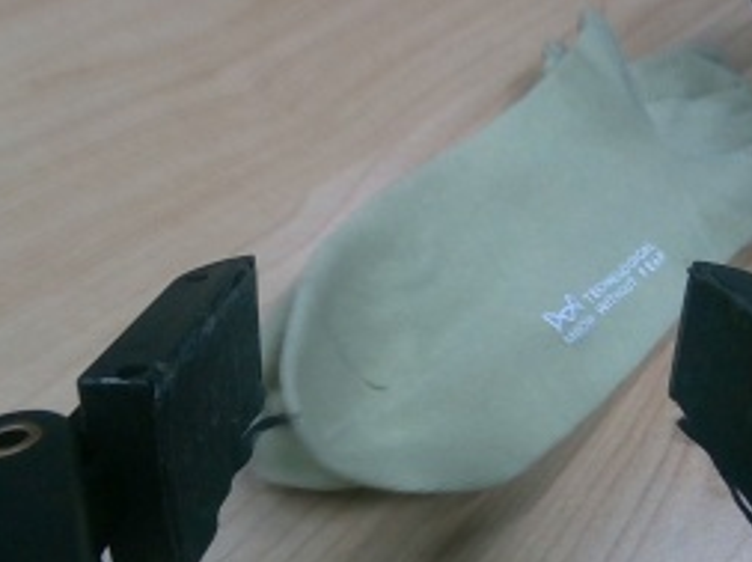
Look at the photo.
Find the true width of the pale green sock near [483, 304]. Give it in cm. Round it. Something like 7 cm.
